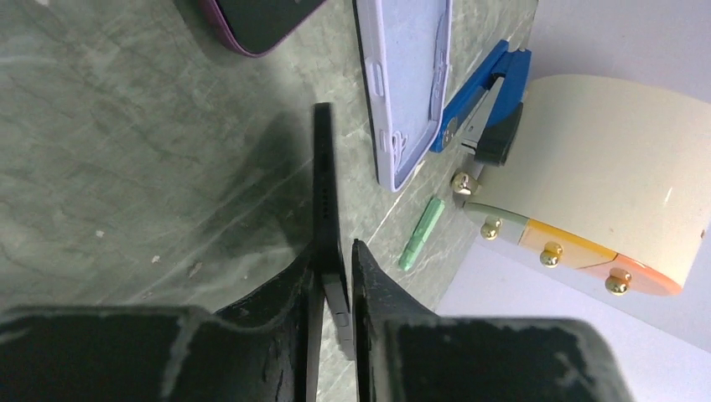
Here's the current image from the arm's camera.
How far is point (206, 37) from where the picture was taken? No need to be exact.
10 cm
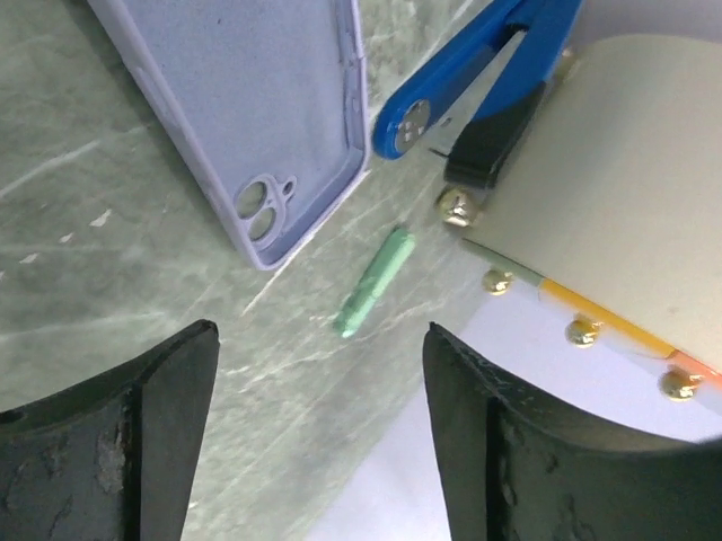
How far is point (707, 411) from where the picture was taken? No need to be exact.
78 cm
